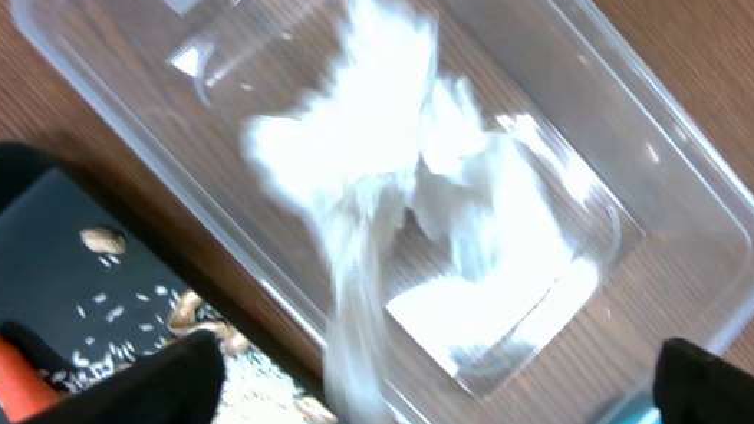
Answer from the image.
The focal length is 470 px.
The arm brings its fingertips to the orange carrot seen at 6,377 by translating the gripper 10 inches to the left, 5 inches down and 5 inches forward.
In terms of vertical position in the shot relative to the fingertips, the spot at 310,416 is further down.
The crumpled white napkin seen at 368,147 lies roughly 8 inches from the fingertips.
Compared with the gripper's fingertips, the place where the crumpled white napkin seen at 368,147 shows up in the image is higher.
